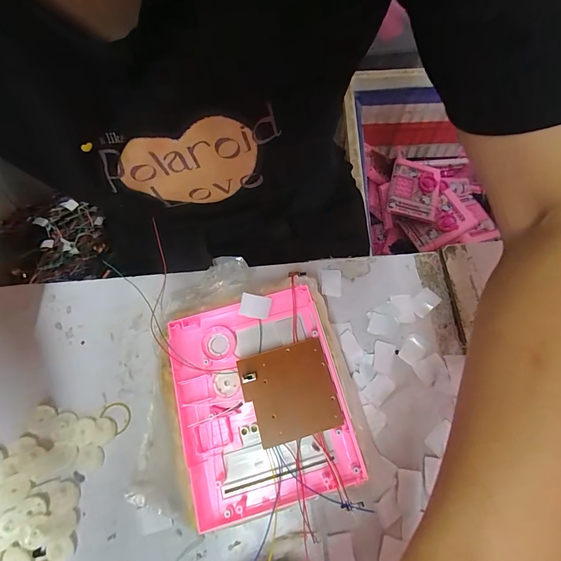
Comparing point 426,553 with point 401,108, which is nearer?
point 426,553

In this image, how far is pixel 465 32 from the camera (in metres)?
0.19

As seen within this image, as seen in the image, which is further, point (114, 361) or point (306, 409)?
point (114, 361)

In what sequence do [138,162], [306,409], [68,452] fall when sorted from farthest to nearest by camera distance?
1. [68,452]
2. [306,409]
3. [138,162]

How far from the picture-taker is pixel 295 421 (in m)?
0.28

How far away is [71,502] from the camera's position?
29.8cm

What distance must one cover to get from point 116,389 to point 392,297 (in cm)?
28.9

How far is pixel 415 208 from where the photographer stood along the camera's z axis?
87.7 centimetres

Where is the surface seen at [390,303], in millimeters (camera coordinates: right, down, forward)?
(114, 23, 343)

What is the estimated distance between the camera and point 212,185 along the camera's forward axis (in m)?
0.27

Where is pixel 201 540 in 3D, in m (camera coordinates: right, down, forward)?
(-0.066, 0.217, 0.287)

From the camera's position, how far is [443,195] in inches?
35.51

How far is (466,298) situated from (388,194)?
24.69 inches

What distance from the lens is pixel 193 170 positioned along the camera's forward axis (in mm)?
253

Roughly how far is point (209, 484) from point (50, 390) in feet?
0.62

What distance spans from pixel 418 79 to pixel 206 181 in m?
0.75

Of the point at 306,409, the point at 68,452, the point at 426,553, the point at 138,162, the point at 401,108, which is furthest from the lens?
the point at 401,108

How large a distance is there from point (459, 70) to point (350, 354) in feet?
0.79

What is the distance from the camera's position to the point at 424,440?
0.30 metres

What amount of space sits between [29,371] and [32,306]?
0.07 m

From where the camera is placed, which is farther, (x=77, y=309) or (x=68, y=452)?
(x=77, y=309)

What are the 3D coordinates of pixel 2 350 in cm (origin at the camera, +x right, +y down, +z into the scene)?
(-28.0, 7.0, 34.4)

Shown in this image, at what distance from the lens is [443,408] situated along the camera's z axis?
1.007ft
